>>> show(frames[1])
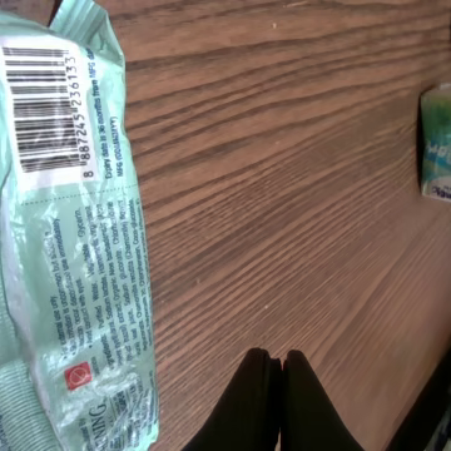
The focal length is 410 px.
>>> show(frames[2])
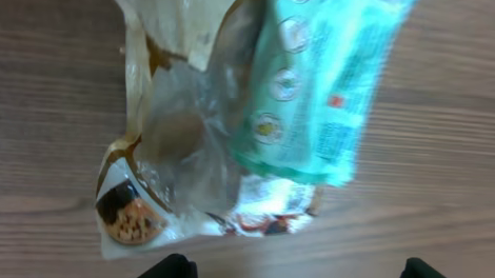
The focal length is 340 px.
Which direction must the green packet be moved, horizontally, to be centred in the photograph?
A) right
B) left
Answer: B
